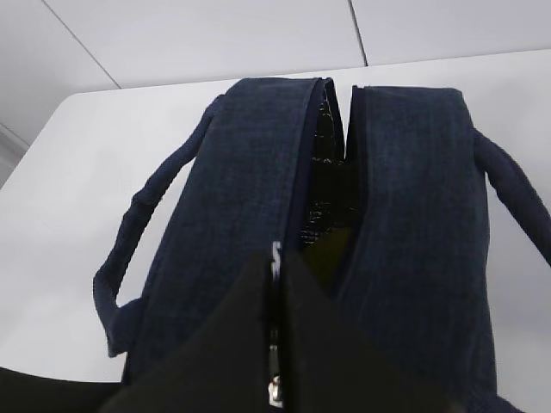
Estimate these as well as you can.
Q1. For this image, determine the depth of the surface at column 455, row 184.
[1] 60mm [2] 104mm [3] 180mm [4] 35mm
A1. 3

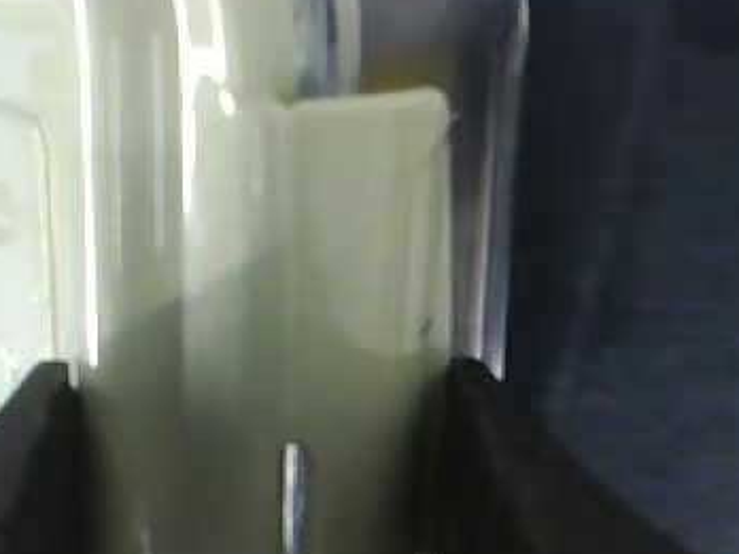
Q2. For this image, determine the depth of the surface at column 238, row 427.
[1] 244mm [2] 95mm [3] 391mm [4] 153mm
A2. 2

